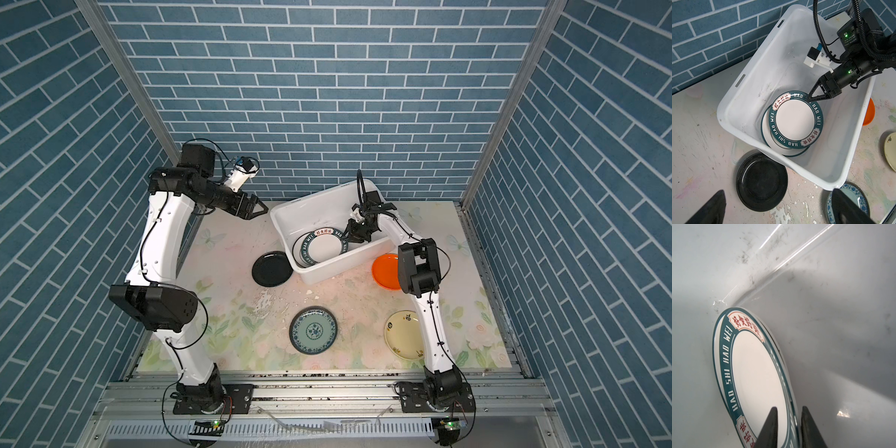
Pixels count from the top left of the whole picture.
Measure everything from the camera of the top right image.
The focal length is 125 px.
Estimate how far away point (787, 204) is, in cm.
37.8
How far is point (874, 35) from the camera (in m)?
0.255
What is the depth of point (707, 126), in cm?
39.5
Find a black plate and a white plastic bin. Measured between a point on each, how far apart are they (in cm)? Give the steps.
Black plate: at (761, 181), depth ≈ 37.3 cm
White plastic bin: at (739, 83), depth ≈ 28.8 cm
Offset across the image ≈ 25.0 cm
Depth offset = 37.3 - 28.8 = 8.5 cm
Distance = √(offset across the image² + depth offset²) = √(25.0² + 8.5²) = 26.4 cm
